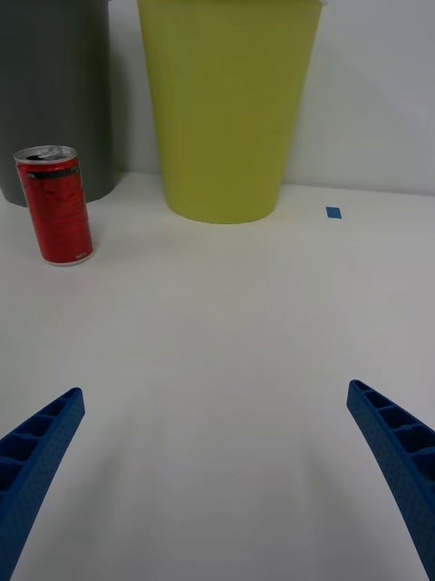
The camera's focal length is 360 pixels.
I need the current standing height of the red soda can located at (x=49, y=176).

about 10.3 cm

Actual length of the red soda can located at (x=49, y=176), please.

about 11.3 cm

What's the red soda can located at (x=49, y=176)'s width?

about 4.9 cm

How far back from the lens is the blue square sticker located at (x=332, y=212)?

about 49.4 cm

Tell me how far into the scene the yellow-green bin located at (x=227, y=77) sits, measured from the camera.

about 34.4 cm

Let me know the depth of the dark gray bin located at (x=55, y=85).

about 39.2 cm

